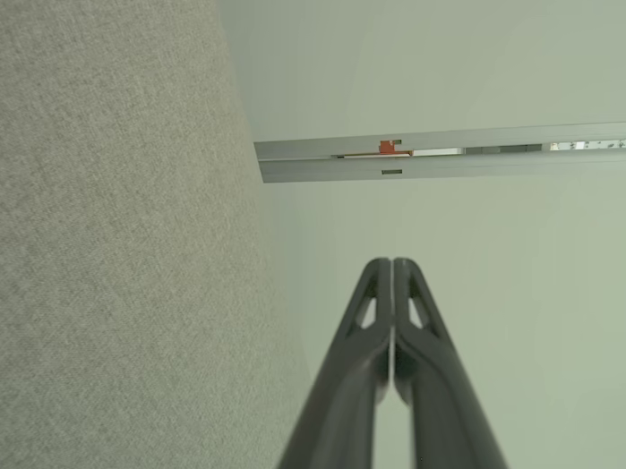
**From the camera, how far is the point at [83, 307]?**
8.2 inches.

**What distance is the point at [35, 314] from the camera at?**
7.3 inches.

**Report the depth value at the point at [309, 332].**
38.5 inches.

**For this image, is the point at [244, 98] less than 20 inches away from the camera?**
No.

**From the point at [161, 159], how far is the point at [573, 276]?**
31.5 inches.

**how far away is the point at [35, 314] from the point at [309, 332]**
32.3 inches.

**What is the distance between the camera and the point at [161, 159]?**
10.7 inches.

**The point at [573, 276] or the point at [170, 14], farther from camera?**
The point at [573, 276].

